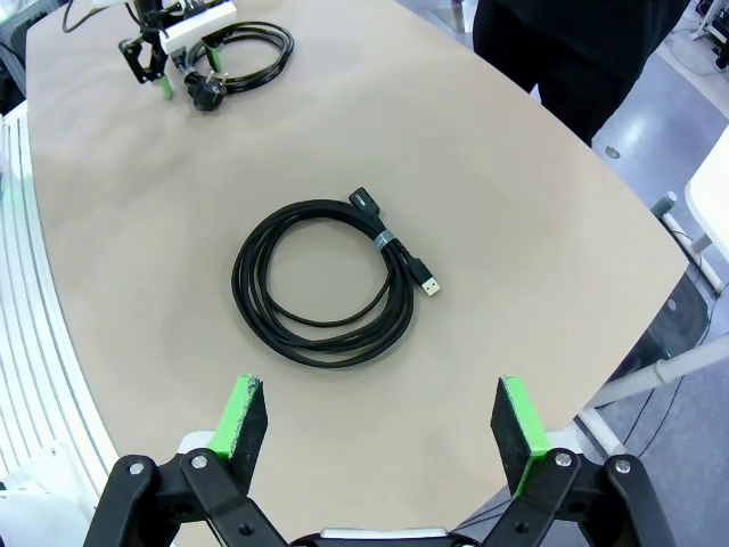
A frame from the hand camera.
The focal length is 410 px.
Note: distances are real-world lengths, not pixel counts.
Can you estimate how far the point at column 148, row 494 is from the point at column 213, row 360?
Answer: 26.0 centimetres
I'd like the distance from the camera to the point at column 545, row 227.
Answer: 39.2 centimetres
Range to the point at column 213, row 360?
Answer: 32.6 centimetres
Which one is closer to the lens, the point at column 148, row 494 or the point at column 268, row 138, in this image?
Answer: the point at column 148, row 494
